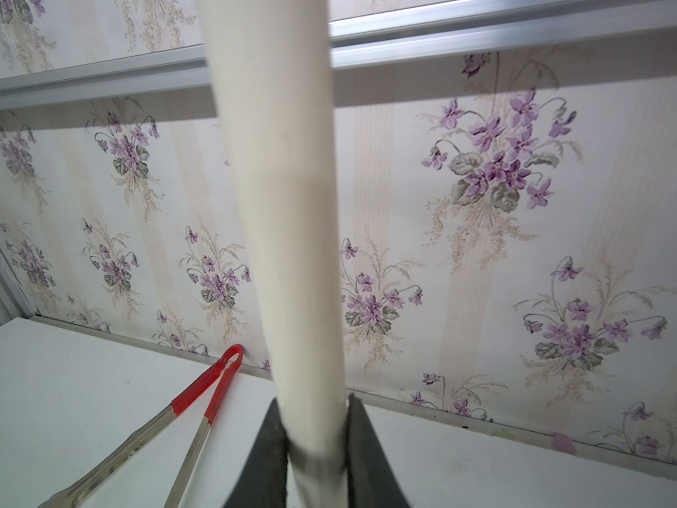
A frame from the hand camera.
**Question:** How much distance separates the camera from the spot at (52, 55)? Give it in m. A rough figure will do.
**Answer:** Measured from the camera, the spot at (52, 55) is 0.33 meters away.

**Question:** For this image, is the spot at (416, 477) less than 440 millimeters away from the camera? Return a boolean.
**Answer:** true

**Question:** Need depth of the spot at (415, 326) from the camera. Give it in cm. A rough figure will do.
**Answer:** The spot at (415, 326) lies at roughly 38 centimeters from the camera.

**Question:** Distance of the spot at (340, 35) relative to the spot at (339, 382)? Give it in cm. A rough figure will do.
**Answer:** The straight-line distance between the spot at (339, 382) and the spot at (340, 35) is 24 centimeters.

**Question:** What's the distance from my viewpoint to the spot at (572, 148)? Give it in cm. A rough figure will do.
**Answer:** The range from the camera to the spot at (572, 148) is 26 centimeters.

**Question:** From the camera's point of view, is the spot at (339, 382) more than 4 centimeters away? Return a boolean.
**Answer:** true

